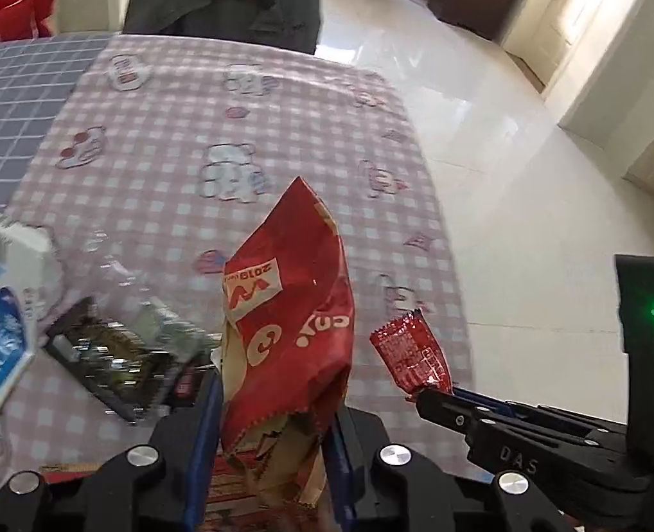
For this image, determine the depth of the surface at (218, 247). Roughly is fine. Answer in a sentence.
The photo places the surface at (218, 247) at a depth of 12 inches.
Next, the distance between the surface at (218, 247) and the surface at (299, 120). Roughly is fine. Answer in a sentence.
Between the surface at (218, 247) and the surface at (299, 120), the distance is 8 inches.
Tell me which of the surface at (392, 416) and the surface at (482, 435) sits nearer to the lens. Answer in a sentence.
Of the surface at (392, 416) and the surface at (482, 435), the camera is closer to the surface at (482, 435).
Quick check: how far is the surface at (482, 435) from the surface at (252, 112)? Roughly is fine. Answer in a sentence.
A straight line from the surface at (482, 435) to the surface at (252, 112) would be 16 inches long.
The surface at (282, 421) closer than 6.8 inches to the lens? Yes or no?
Yes.
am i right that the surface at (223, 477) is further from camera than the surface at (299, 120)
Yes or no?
No.
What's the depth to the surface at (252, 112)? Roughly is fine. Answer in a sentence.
Looking through the camera, the surface at (252, 112) is about 17 inches away.
